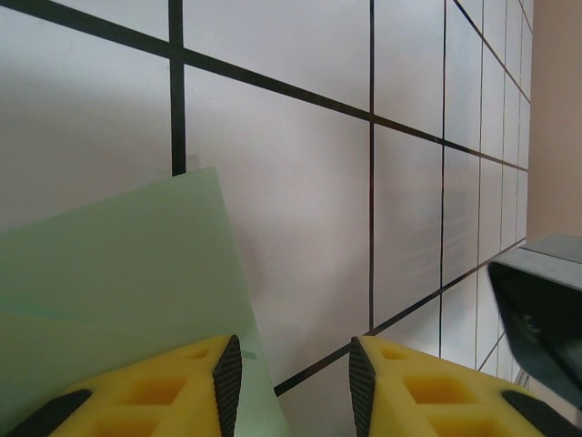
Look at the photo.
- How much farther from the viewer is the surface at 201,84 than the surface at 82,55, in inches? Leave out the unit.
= 0.9
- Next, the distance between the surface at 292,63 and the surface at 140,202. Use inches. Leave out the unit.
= 2.8
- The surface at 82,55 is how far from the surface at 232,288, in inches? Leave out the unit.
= 2.6
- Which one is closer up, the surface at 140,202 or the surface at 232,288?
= surface at 140,202
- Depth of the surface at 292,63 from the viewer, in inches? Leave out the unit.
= 4.7
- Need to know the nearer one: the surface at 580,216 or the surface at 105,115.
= surface at 105,115
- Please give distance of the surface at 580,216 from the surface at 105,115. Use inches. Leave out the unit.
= 26.9
